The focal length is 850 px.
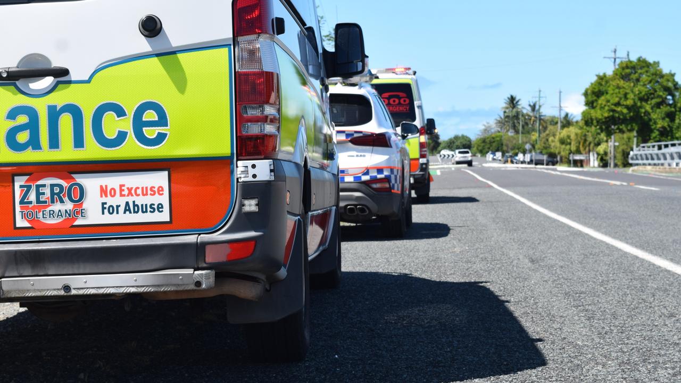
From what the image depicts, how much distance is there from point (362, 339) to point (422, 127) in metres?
12.8

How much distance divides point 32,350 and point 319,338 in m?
1.61

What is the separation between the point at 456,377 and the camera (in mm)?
4062

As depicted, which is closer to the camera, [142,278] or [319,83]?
[142,278]

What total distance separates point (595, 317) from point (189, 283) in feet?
10.2

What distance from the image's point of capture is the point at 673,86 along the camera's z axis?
6000 cm

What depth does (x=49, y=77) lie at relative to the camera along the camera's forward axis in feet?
11.0

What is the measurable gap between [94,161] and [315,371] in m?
1.56

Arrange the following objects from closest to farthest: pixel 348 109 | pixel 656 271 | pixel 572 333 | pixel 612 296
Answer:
pixel 572 333 < pixel 612 296 < pixel 656 271 < pixel 348 109

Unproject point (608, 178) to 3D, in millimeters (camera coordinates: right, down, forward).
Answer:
(9335, -453, 29578)

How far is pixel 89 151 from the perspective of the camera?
132 inches

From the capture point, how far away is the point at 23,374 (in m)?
4.18

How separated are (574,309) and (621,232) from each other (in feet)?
17.4

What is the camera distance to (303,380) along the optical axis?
403 cm

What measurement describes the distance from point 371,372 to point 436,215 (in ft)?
34.0

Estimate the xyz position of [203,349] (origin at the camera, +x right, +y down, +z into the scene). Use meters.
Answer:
(-0.76, 0.88, 4.73)

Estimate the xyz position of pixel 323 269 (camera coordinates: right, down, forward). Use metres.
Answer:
(-0.13, 0.58, 6.33)

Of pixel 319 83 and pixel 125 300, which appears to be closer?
pixel 125 300

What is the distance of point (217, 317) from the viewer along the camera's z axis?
566cm

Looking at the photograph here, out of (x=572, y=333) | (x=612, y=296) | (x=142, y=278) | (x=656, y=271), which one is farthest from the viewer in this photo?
(x=656, y=271)

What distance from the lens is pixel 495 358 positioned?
4.42 m

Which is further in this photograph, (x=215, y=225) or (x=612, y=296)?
(x=612, y=296)

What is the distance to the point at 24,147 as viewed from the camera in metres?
3.34
